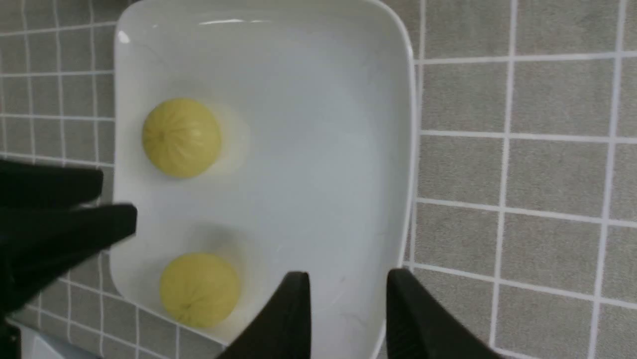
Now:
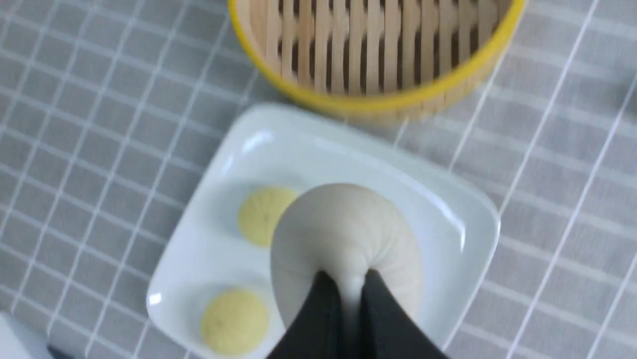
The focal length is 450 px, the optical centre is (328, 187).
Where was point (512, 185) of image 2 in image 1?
out of view
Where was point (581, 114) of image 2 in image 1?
out of view
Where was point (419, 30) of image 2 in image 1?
out of view
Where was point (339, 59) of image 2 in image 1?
out of view
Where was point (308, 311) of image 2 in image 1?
on the gripper
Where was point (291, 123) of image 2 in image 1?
[174, 23]
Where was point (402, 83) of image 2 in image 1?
out of view
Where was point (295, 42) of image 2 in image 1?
out of view
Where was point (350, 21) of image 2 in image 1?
out of view
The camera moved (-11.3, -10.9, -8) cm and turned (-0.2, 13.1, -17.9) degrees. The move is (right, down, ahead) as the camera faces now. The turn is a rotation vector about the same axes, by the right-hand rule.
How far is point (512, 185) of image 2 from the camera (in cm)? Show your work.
Match in image 1: out of view, so can't triangulate
Depth ≈ 35.6 cm
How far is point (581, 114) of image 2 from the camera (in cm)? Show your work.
Match in image 1: out of view, so can't triangulate
Depth ≈ 35.0 cm
